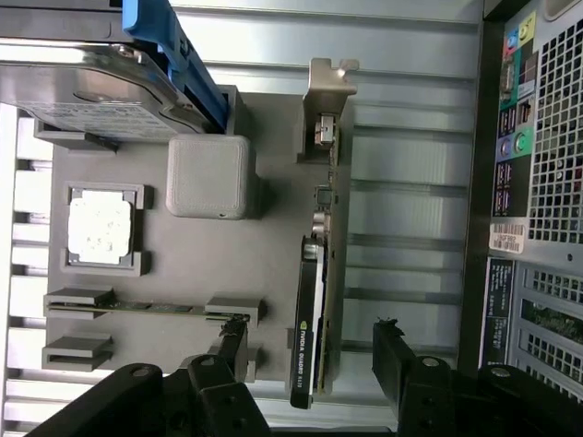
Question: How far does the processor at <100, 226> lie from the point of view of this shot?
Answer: 9.8 in.

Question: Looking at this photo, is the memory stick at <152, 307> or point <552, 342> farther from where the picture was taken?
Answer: The memory stick at <152, 307>.

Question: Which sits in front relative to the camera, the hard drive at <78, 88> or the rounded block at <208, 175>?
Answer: The rounded block.

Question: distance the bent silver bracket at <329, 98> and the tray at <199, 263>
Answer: 6.4 in.

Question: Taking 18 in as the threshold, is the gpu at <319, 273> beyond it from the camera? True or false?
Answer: False.

